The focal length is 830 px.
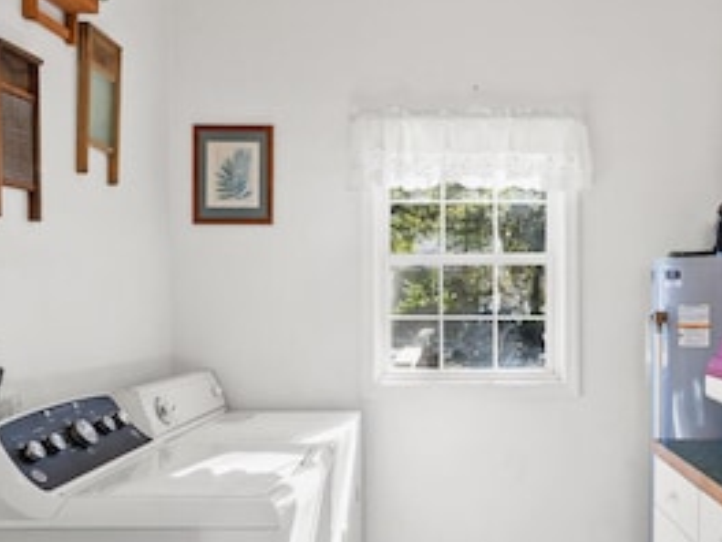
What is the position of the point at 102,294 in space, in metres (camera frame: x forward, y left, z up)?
(2.78, 0.81, -0.07)

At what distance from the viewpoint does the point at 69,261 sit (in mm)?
2560

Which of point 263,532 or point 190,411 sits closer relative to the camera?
point 263,532

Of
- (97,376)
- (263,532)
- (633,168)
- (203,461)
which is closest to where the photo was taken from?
(263,532)

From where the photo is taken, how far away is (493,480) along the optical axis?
3270 millimetres

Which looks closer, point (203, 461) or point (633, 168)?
point (203, 461)

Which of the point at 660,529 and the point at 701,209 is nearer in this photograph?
the point at 660,529

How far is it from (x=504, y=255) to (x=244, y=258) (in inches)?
41.6

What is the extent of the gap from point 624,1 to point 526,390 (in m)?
1.61

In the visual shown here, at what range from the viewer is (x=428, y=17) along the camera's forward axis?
3.31 meters

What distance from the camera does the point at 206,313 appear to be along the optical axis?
3404 millimetres

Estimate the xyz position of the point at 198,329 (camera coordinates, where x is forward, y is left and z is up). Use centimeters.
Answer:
(341, 63, -23)

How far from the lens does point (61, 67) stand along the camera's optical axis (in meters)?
2.53

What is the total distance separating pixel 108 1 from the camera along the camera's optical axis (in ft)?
9.35

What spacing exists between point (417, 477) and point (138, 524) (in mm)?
1702

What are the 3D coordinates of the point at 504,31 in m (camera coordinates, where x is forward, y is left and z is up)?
(3.28, -0.59, 0.96)

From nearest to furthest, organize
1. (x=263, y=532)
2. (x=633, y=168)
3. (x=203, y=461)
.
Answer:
(x=263, y=532)
(x=203, y=461)
(x=633, y=168)

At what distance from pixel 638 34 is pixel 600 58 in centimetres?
18

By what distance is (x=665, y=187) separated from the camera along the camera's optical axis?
10.5 ft

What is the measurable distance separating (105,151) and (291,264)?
2.84 feet

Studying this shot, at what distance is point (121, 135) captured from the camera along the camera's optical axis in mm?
2943

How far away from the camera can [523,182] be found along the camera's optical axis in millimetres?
3278

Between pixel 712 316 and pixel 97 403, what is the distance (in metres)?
1.99
